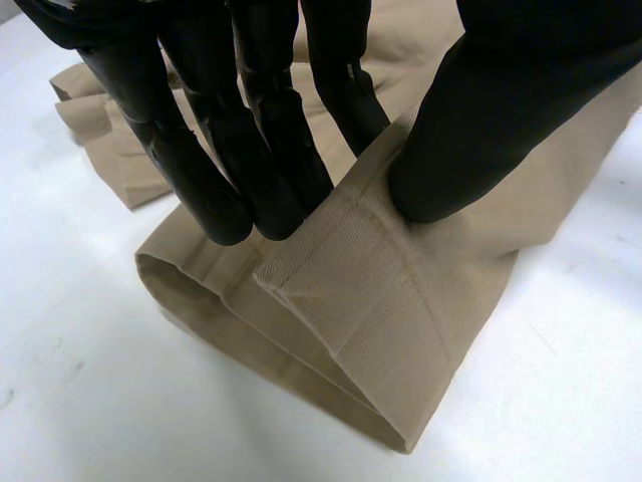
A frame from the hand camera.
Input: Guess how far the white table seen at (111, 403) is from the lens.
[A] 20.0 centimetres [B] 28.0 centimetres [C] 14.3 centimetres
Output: [A] 20.0 centimetres
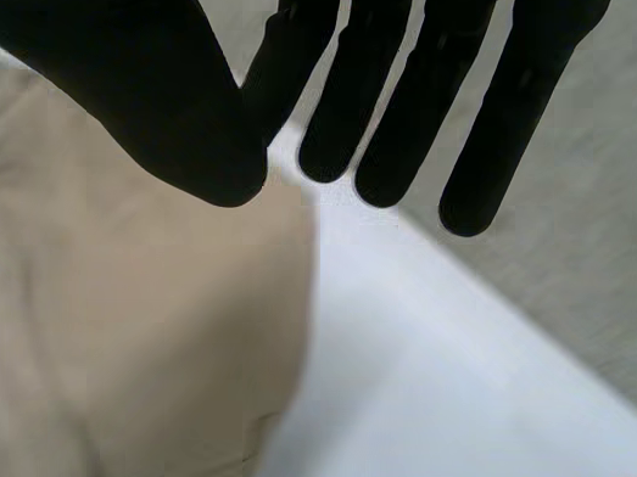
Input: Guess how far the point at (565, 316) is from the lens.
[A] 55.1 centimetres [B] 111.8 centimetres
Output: [A] 55.1 centimetres
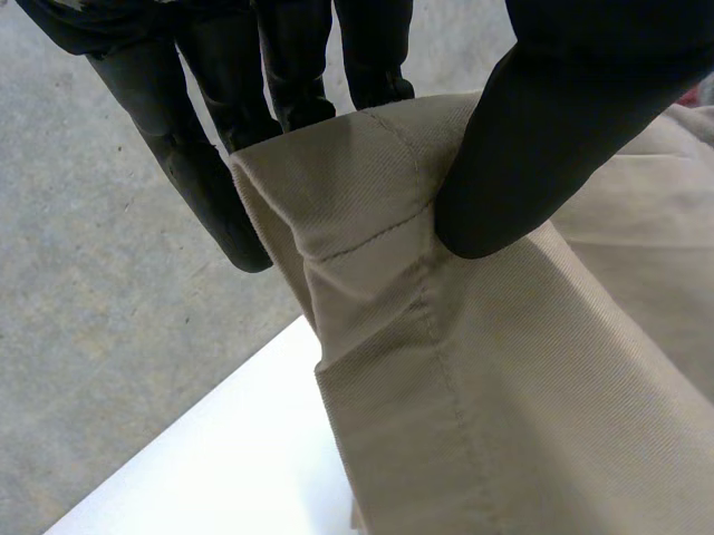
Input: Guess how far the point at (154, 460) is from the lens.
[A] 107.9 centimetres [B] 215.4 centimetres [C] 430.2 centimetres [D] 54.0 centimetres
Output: [D] 54.0 centimetres
